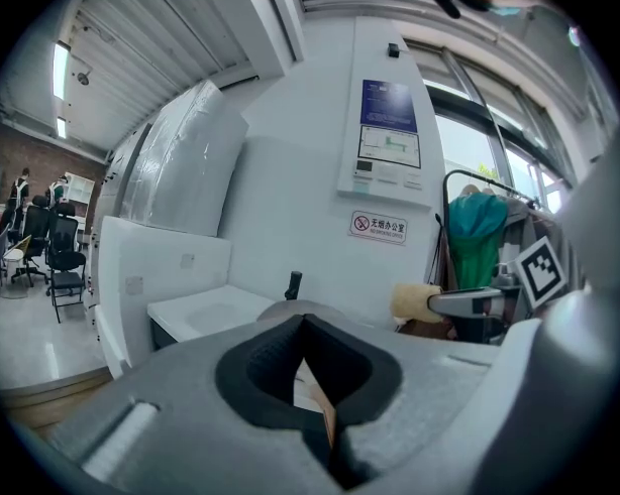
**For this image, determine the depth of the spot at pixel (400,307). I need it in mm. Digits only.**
217

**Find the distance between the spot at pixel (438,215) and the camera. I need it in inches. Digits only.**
20.7

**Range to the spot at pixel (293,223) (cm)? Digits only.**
69.5

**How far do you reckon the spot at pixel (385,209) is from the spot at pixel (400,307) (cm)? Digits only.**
52.8

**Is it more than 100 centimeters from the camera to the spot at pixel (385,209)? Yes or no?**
No

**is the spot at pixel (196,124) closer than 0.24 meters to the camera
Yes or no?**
No

